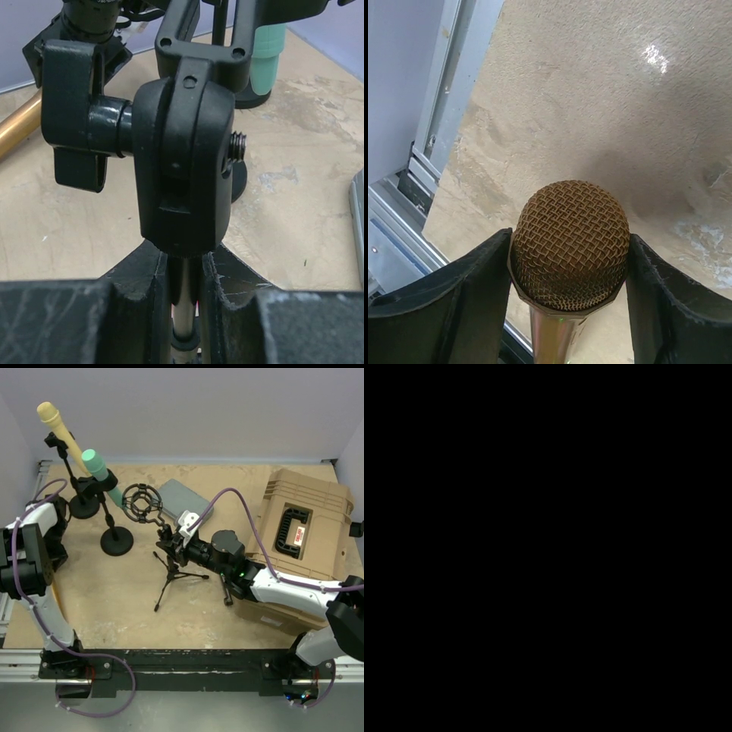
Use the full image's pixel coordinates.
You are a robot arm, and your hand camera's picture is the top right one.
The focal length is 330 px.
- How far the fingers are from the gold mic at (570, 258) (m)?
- 0.027 metres.
